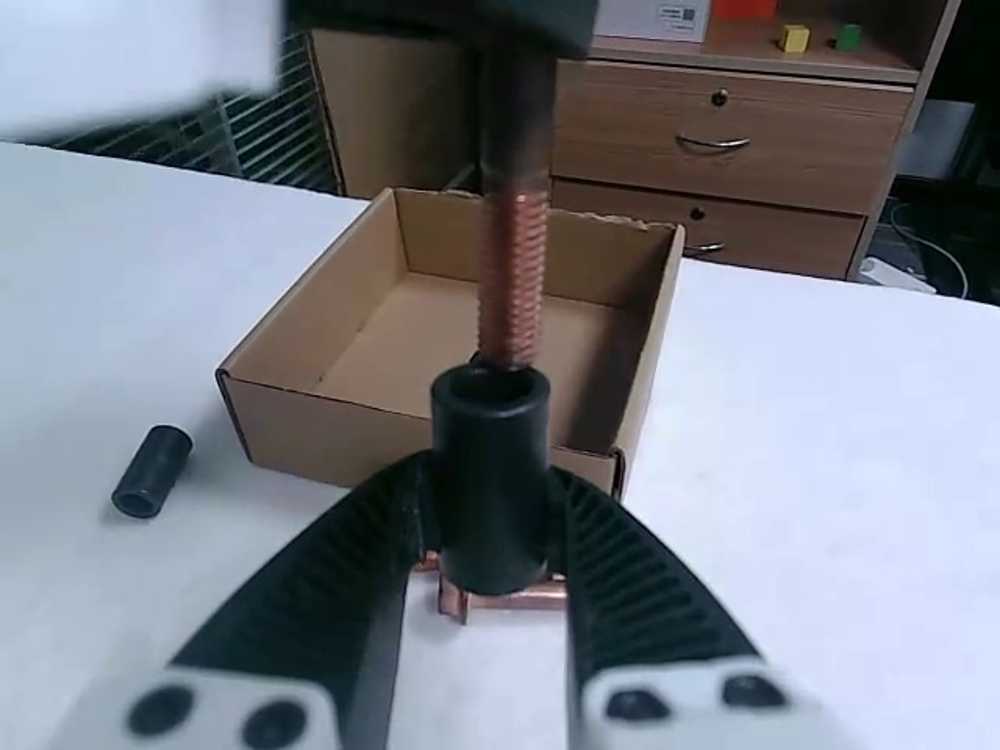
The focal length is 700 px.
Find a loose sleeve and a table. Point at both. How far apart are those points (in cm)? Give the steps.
Loose sleeve: at (152, 467), depth ≈ 27.5 cm
Table: at (827, 467), depth ≈ 29.8 cm
Offset across the image ≈ 27.3 cm
Depth offset = 29.8 − 27.5 = 2.3 cm
Distance = √(offset across the image² + depth offset²) = √(27.3² + 2.3²) = 27.4 cm
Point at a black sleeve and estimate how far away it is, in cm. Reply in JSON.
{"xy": [492, 446], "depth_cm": 11.6}
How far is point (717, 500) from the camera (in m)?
0.284
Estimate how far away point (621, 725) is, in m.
0.074
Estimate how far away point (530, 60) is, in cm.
10.0
